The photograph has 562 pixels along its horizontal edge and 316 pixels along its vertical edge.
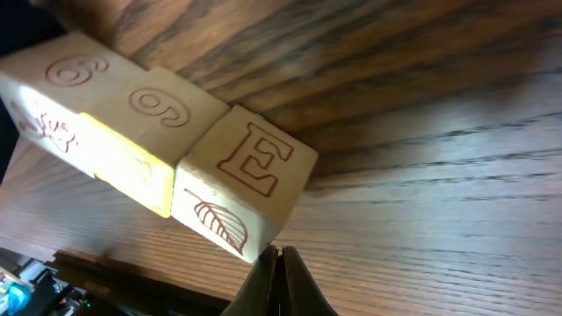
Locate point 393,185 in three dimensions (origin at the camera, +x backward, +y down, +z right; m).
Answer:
(-0.089, 0.009, 0.036)

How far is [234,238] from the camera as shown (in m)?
0.081

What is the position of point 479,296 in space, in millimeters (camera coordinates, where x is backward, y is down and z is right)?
(-106, 53, 76)

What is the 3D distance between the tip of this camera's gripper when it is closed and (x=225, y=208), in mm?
32

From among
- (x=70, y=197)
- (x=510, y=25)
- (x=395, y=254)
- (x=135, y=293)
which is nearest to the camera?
(x=510, y=25)

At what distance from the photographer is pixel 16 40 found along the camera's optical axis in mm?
81

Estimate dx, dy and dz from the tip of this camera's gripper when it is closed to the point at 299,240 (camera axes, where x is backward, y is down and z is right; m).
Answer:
(-0.035, 0.003, 0.010)

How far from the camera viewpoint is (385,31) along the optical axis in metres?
0.063

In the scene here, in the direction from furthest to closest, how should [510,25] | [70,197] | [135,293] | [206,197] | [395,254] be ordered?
[135,293] → [70,197] → [395,254] → [206,197] → [510,25]

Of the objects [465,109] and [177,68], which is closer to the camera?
[465,109]

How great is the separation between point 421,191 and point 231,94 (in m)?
0.066

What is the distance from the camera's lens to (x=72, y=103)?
76mm

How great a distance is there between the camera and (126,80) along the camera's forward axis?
8.7cm

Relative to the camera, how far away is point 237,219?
2.99 inches

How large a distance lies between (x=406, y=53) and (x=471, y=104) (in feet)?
0.064

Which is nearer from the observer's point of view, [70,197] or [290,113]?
[290,113]

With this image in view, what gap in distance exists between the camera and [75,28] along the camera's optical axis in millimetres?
98

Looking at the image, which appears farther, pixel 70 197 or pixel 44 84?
pixel 70 197

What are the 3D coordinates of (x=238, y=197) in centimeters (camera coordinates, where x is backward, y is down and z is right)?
(-7.2, 1.0, -1.0)

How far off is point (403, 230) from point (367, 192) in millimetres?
20

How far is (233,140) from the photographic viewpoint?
0.081 metres

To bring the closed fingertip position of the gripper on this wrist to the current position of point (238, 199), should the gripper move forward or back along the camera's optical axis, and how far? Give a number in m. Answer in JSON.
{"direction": "back", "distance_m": 0.023}

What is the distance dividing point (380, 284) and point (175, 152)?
107mm

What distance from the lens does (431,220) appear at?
0.092 m

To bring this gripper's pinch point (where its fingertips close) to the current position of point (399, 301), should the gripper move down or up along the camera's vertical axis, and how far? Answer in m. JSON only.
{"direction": "down", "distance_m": 0.031}

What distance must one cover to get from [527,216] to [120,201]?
199mm

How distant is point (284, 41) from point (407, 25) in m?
0.029
